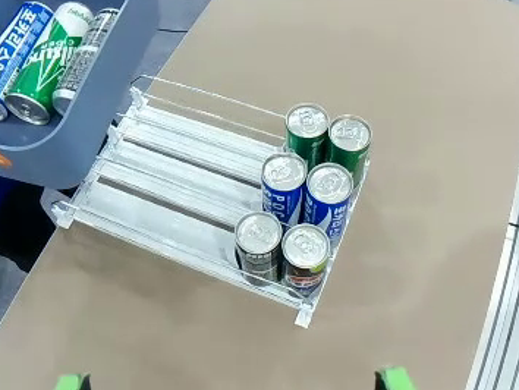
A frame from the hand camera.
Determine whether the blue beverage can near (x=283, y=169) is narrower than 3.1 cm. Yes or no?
No.

